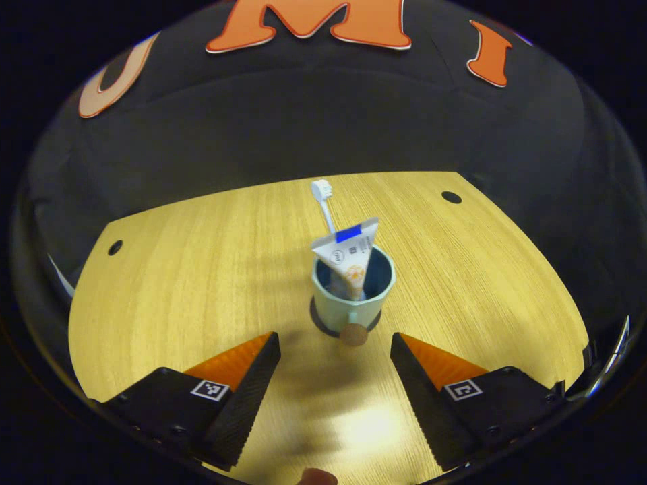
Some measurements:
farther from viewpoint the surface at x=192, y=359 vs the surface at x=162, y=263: surface at x=162, y=263
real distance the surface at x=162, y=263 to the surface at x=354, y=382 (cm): 37.0
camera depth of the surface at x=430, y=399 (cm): 6.3
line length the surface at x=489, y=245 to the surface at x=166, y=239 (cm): 62.3
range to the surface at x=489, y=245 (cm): 30.8
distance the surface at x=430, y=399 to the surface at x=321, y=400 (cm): 15.5
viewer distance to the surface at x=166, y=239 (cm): 35.2
